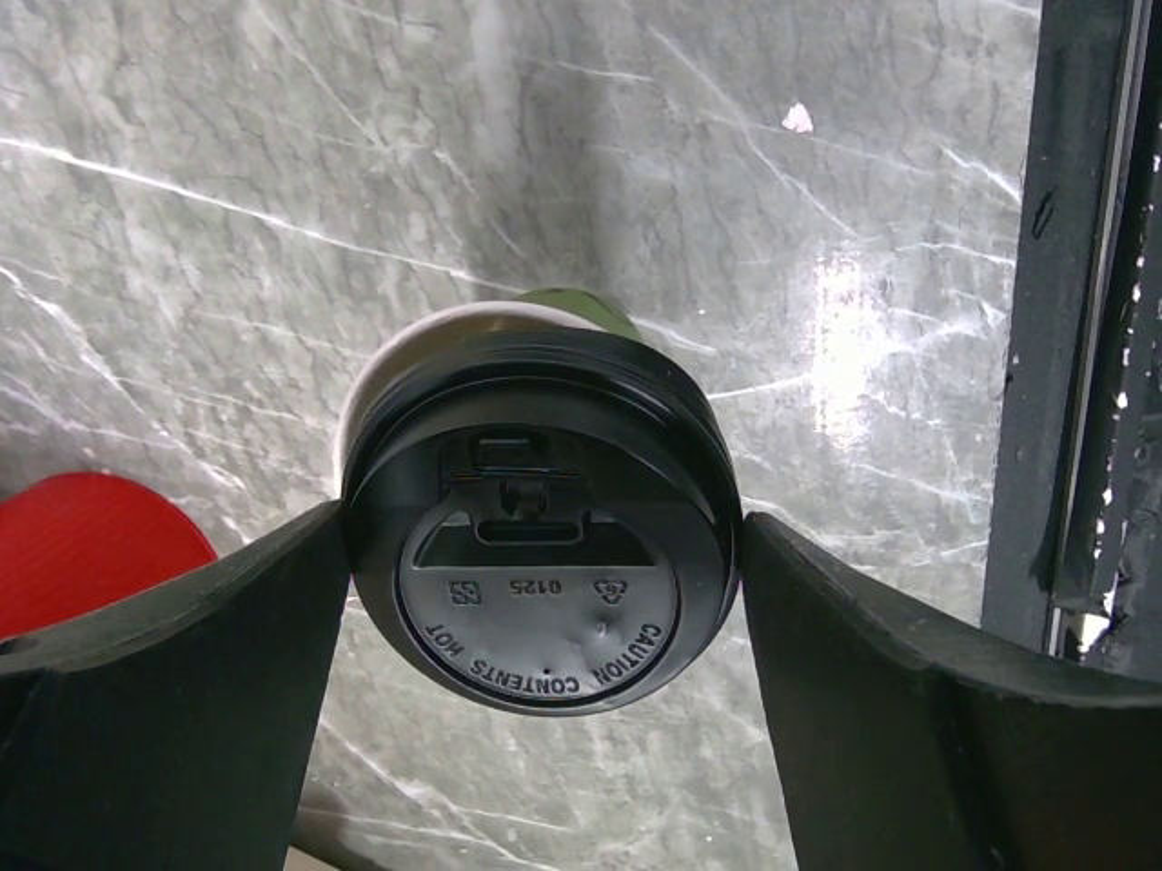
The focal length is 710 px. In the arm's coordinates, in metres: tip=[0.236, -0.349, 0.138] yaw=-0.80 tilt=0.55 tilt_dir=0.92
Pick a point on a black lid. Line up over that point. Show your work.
Black lid: at (541, 521)
Going straight down, the gripper lands at: (550, 524)
Error right in the picture ≈ 0.000 m
Error up in the picture ≈ 0.006 m
Picture right, in the arm's axes = (cos(yaw), sin(yaw)) = (cos(-0.80), sin(-0.80)) = (0.697, -0.717)
Picture up, in the arm's axes = (-sin(yaw), cos(yaw)) = (0.717, 0.697)
Move = error right × picture right + error up × picture up = 0.000 × (0.697, -0.717) + 0.006 × (0.717, 0.697) = (0.004, 0.004) m
New position = tip + move = (0.236, -0.349) + (0.004, 0.004) = (0.240, -0.345) m
Length of the move = √(0.004² + 0.004²) = 0.006 m
Lined up before the move (within 0.02 m)? 0.006 < 0.02, so yes
